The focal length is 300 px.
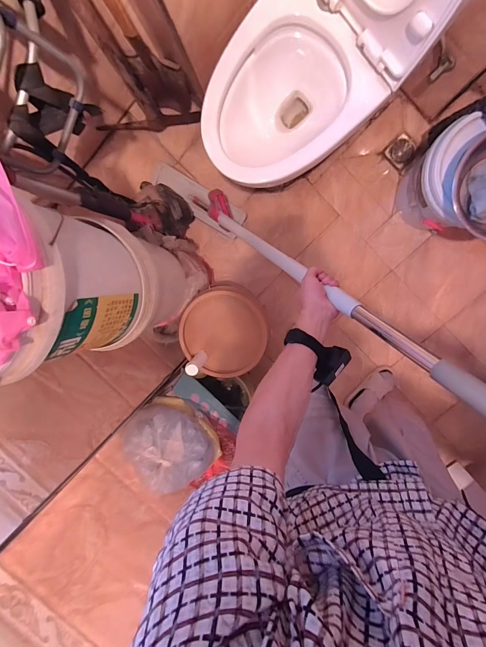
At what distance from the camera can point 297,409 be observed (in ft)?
1.425

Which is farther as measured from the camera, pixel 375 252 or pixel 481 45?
pixel 375 252

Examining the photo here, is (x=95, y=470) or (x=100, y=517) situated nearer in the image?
(x=100, y=517)

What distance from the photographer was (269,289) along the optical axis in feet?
4.365

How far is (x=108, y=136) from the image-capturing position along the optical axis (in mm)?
1239

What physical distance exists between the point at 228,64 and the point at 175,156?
0.554 metres

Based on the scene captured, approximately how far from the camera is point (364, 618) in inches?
8.51

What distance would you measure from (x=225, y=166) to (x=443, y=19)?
0.550 m

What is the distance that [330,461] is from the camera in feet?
1.735

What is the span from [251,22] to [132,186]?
75.5cm

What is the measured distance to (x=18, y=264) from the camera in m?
0.357

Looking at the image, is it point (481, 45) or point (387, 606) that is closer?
point (387, 606)

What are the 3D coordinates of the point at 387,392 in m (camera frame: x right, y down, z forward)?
(0.642, 0.306, 1.342)

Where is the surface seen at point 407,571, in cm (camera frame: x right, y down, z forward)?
(12.1, 18.2, 22.2)

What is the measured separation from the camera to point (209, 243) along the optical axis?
1331 millimetres

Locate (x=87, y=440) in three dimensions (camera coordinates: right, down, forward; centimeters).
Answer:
(-32.1, 24.3, 62.7)

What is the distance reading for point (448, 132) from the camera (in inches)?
34.21

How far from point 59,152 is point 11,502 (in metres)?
0.737

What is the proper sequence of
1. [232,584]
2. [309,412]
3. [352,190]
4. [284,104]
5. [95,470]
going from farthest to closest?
[352,190]
[284,104]
[95,470]
[309,412]
[232,584]

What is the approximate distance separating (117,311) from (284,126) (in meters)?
0.891

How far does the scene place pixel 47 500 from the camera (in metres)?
0.497

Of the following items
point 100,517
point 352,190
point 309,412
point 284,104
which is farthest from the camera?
point 352,190

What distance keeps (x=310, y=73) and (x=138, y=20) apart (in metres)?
0.577
